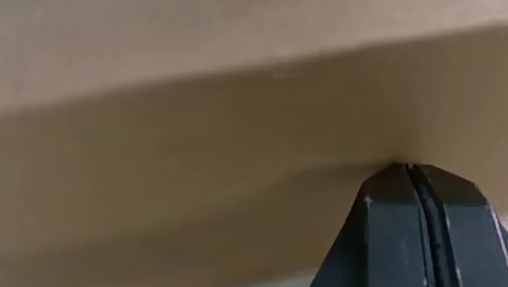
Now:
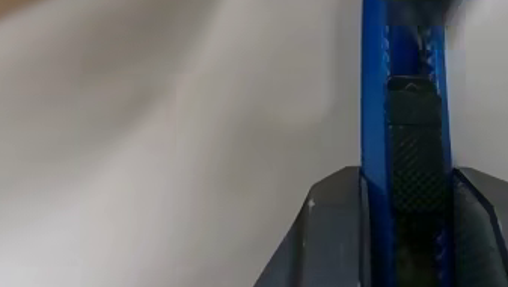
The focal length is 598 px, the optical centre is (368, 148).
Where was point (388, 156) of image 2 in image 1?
moved
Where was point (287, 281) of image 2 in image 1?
on the gripper
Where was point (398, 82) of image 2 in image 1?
moved
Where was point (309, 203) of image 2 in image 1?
on the gripper
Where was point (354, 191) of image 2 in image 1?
on the gripper
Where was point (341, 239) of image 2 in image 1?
on the gripper
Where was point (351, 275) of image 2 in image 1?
on the gripper
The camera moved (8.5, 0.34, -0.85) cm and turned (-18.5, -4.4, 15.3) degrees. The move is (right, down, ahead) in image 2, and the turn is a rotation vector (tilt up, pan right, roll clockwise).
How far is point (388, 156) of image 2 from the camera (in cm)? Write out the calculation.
Same point in image 1: it moved, so can't triangulate
Depth ≈ 9.2 cm
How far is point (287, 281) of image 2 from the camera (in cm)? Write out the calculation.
Same point in image 1: it moves with the camera, so can't triangulate
Depth ≈ 6.8 cm
